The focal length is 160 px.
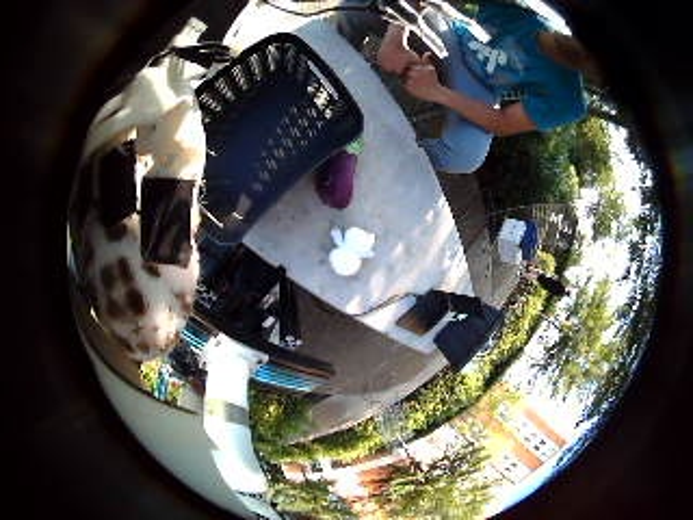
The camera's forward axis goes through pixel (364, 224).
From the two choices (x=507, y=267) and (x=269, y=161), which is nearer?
(x=269, y=161)

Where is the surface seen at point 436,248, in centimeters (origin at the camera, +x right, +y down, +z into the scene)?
(31.6, 3.1, 65.9)

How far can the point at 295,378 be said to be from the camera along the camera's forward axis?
34.2 centimetres

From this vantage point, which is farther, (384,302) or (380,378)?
(380,378)

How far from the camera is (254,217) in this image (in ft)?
0.90

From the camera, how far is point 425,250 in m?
0.63

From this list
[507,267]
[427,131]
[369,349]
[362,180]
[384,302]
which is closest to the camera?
[362,180]

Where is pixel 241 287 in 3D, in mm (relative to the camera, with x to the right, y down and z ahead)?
(-407, 155, 456)

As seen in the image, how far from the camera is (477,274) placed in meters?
1.88

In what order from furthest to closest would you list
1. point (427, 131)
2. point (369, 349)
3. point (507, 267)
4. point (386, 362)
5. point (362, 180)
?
1. point (507, 267)
2. point (386, 362)
3. point (369, 349)
4. point (427, 131)
5. point (362, 180)

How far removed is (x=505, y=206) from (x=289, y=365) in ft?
7.17

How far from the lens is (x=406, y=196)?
0.51 m

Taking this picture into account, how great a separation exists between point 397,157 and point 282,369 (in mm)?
670

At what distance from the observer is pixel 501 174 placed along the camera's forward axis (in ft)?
3.97

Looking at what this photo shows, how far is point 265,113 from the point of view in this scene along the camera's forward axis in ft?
0.91

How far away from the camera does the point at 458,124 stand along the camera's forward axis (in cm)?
43.0

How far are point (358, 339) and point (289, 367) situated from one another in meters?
1.27

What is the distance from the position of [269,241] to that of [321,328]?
1073 millimetres

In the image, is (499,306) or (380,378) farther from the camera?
(499,306)

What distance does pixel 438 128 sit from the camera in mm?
1052

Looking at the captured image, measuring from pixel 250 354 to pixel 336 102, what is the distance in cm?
56.9

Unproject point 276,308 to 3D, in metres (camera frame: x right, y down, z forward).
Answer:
(-0.386, 0.302, 0.643)

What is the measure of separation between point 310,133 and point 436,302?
0.90 metres
